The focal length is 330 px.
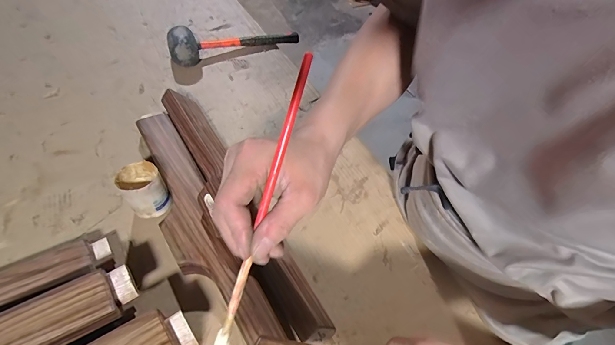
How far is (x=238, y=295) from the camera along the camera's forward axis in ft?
0.832

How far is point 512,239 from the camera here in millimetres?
326

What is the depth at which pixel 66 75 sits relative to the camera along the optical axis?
83.1 centimetres

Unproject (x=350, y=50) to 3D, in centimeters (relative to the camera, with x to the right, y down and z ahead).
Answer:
(5.1, -14.3, 37.7)

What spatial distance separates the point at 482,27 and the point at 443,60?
5.5 cm

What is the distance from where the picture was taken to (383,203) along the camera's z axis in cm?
57.4

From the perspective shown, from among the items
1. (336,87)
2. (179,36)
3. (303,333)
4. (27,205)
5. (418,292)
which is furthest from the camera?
(179,36)

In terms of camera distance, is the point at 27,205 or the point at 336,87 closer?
the point at 336,87

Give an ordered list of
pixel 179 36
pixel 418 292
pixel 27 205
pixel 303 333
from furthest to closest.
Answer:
pixel 179 36 > pixel 27 205 > pixel 418 292 > pixel 303 333

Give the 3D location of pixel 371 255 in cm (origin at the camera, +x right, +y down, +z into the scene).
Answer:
(10.2, 13.1, 51.6)

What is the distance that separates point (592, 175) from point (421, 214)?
0.841 ft

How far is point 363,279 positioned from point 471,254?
0.163m

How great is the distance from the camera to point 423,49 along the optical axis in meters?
0.300

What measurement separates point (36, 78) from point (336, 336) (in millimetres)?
941

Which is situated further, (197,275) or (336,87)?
(197,275)

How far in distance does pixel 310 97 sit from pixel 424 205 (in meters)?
0.437

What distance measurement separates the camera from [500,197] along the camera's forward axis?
11.91 inches

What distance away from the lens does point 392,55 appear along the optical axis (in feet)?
1.185

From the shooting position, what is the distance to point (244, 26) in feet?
3.412

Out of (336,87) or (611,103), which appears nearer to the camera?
(611,103)

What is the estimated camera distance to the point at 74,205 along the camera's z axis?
1.914ft

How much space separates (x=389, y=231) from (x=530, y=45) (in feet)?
1.254

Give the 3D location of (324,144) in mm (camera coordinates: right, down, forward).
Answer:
(15, -25, 285)
